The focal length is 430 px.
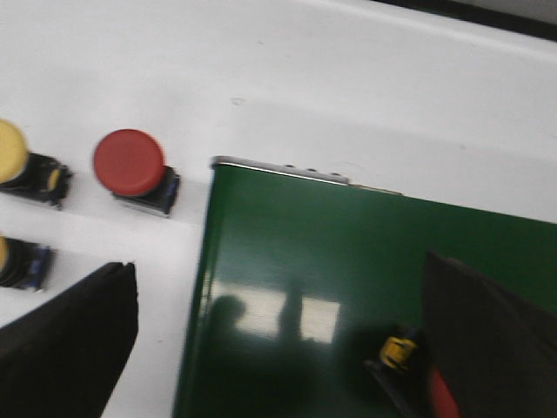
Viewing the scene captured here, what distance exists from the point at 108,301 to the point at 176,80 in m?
0.26

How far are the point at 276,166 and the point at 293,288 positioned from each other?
6.9cm

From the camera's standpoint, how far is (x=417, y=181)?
0.33m

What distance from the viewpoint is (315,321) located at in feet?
0.75

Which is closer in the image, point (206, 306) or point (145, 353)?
point (206, 306)

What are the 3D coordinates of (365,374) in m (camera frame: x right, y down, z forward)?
(0.045, 0.097, 0.224)

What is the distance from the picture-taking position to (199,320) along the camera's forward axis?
0.734 feet

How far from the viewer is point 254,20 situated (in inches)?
13.88

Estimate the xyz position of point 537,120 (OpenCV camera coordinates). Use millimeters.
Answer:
(215, -57, 358)

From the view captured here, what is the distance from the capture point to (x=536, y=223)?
10.10 inches

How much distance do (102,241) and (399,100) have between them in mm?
250

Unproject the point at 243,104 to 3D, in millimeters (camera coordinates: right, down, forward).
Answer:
(-28, -66, 331)

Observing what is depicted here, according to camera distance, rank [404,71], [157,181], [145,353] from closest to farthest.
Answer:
1. [157,181]
2. [145,353]
3. [404,71]

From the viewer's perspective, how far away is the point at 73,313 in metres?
0.08

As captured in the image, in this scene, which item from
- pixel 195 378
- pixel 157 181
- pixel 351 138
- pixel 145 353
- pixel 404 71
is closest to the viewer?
pixel 195 378

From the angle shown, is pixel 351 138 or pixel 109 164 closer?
pixel 109 164

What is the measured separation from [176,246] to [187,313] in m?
0.04

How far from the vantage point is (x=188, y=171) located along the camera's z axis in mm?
312

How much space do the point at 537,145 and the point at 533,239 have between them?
0.436 feet

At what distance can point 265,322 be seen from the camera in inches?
8.90

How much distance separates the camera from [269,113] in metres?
0.33

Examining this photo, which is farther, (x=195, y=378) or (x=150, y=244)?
(x=150, y=244)

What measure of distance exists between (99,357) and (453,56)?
0.36 metres
